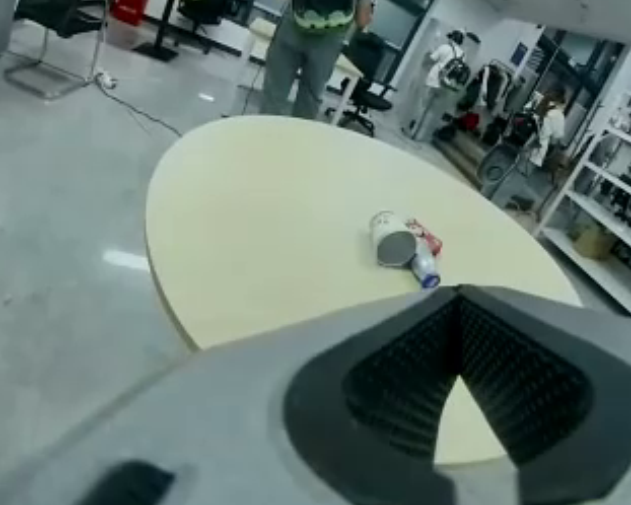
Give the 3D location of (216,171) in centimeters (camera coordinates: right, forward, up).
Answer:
(-18.8, 58.9, 13.8)

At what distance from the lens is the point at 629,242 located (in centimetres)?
174.5

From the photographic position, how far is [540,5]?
8.788 ft

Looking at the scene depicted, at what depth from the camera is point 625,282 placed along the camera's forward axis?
2.009 m

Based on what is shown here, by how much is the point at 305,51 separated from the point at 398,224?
5.595 feet

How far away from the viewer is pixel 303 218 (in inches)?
22.76

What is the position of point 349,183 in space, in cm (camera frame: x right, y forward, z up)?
(7.7, 74.1, 16.2)

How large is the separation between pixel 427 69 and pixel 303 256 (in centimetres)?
456.3

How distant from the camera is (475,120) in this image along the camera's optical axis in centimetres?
454.6

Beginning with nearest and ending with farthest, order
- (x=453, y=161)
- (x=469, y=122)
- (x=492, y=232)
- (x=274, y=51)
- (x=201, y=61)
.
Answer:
(x=492, y=232)
(x=274, y=51)
(x=201, y=61)
(x=453, y=161)
(x=469, y=122)

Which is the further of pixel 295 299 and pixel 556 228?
pixel 556 228

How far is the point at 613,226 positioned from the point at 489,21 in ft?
14.383

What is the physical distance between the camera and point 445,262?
0.600 metres

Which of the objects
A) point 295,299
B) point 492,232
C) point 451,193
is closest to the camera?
point 295,299

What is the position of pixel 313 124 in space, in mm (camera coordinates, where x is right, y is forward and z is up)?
(-25, 952, 395)

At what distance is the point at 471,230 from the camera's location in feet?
2.477

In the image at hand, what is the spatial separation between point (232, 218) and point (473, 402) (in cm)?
42.7

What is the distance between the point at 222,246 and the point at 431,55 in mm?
4487

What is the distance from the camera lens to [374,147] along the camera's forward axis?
1.005 metres

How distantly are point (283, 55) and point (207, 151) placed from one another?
1.534 metres

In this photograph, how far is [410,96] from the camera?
13.599ft

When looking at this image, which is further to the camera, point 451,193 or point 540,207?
point 540,207

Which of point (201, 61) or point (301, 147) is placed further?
point (201, 61)
